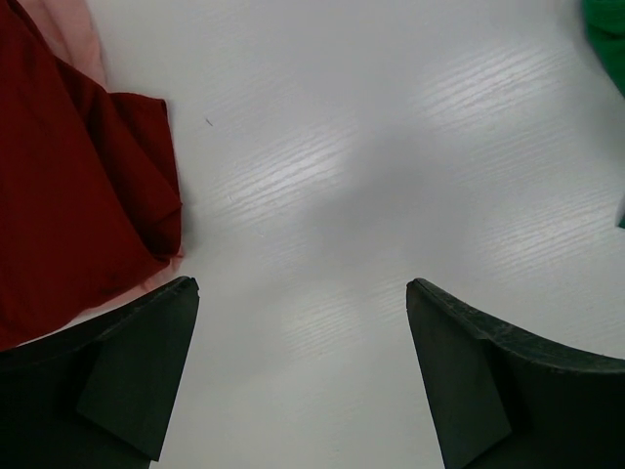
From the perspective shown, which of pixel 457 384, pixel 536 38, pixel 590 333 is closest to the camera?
pixel 457 384

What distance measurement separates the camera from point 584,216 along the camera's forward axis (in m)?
0.269

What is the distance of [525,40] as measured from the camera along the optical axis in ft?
0.825

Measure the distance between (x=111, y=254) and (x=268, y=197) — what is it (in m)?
0.114

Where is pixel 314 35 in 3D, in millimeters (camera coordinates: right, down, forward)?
(0, -143, 265)

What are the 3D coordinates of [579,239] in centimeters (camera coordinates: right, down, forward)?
(19.0, 0.0, 27.2)

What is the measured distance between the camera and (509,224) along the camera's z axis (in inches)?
10.86

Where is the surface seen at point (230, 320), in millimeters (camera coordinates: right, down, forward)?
(-69, 67, 315)

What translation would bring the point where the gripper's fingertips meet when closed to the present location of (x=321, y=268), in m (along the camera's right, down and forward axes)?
(0.011, 0.006, 0.148)

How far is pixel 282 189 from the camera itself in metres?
0.289

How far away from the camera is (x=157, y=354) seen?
0.112m

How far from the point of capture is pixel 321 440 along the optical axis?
0.328m

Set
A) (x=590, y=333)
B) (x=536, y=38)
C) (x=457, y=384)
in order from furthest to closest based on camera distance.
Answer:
(x=590, y=333)
(x=536, y=38)
(x=457, y=384)

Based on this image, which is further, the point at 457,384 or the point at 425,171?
the point at 425,171

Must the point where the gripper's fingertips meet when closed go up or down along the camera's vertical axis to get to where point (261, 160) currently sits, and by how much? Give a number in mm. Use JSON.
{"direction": "up", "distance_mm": 76}

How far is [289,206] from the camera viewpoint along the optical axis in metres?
0.291

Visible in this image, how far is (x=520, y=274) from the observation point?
282 mm

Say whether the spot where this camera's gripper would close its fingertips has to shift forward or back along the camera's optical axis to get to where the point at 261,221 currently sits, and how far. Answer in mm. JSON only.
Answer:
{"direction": "forward", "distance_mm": 146}

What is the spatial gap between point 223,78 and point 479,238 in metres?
0.221

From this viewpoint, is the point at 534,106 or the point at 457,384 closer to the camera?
the point at 457,384

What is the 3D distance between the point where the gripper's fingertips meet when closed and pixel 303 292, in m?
0.156

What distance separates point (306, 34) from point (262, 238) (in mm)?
150

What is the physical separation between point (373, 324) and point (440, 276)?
6.4 cm

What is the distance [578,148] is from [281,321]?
0.822 ft

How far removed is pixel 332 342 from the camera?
309 millimetres

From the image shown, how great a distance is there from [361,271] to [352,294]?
0.020 m

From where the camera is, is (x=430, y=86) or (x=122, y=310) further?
(x=430, y=86)
